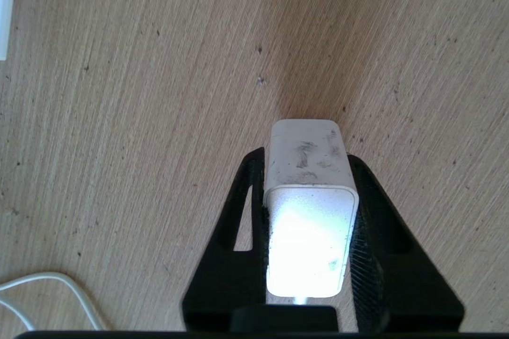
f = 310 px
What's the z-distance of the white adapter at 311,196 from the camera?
9.4 centimeters.

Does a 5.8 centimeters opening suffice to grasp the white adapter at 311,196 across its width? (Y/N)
Y.

